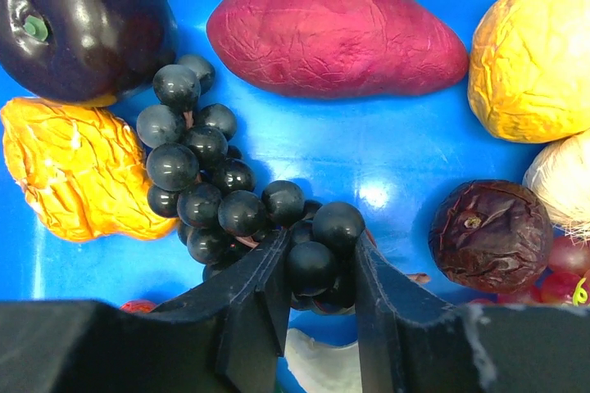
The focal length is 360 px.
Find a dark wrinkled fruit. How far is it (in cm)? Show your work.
Location: (489, 234)
Edges: (478, 289), (505, 181)
Size in the image = √((505 - 478)² + (289 - 181)²) = 111 px
Physical size ≈ 4.6 cm
Distance from the camera = focal length × physical size / size in the image = 360 × 4.6 / 111 = 14.9 cm
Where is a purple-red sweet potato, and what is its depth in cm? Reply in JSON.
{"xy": [338, 45], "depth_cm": 12.6}
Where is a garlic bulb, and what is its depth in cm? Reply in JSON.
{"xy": [588, 181], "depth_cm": 13.8}
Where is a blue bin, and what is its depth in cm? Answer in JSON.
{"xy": [392, 156], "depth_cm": 17.7}
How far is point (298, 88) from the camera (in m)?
0.144
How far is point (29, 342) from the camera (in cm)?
3.1
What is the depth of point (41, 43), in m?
0.117
